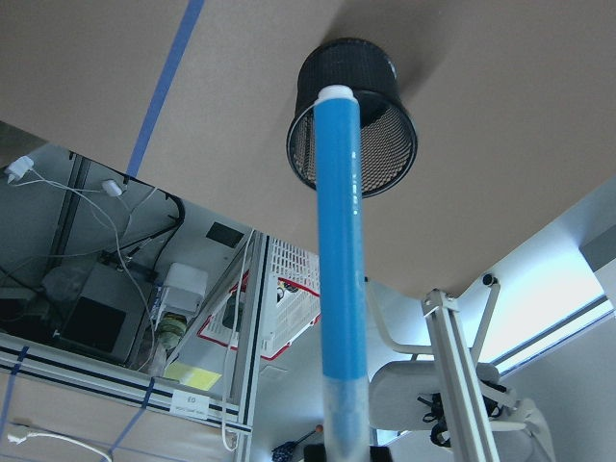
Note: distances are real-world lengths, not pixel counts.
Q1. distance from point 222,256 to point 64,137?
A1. About 132.1 centimetres.

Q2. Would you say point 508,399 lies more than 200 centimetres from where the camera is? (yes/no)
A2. No.

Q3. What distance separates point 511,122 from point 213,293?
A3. About 159.9 centimetres.

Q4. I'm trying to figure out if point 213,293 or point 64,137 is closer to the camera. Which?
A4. Point 64,137.

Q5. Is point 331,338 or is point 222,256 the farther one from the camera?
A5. Point 222,256.

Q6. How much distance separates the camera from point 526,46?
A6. About 35.0 centimetres.

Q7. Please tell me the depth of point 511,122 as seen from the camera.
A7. About 40.0 centimetres.

